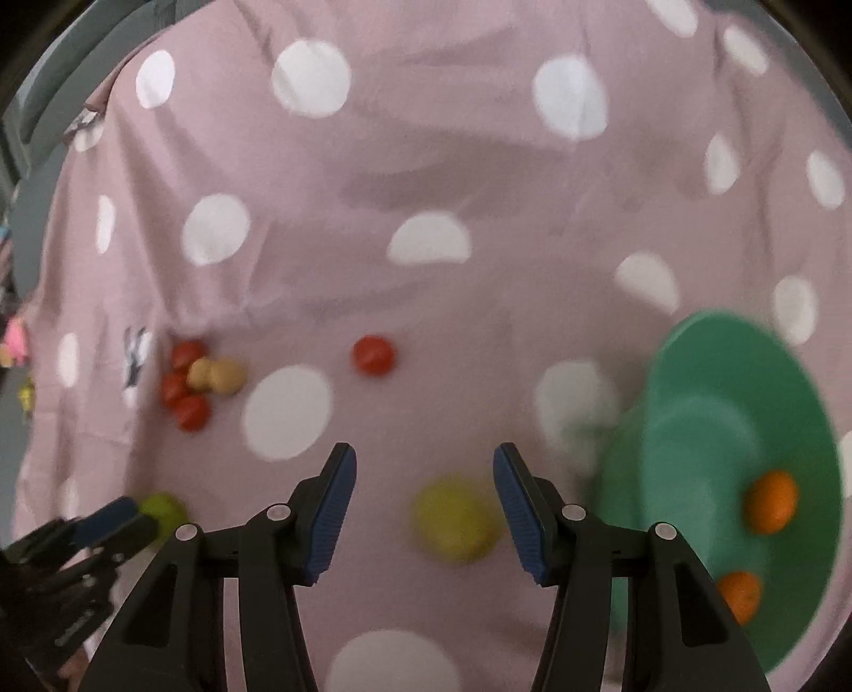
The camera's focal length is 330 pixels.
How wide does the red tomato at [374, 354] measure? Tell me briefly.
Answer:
Maybe 2.8 centimetres.
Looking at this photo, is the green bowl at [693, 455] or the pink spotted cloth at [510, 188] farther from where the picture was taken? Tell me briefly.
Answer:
The pink spotted cloth, I'd say.
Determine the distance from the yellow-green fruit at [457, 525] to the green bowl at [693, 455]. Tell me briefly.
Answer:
16.5 centimetres
